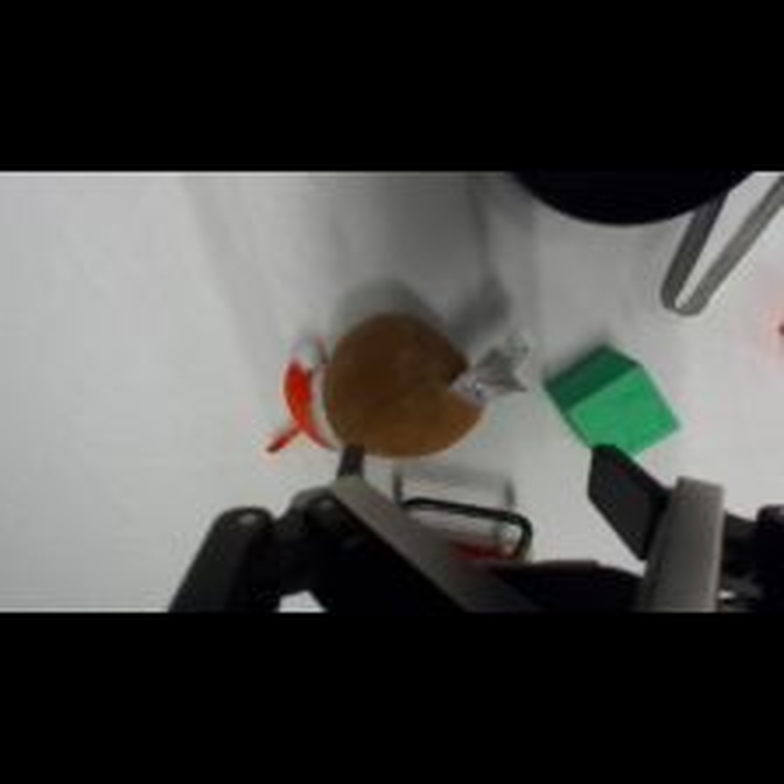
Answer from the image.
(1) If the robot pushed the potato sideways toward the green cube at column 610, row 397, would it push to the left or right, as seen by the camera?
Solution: Right
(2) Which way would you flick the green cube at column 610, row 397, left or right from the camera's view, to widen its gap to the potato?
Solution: Right
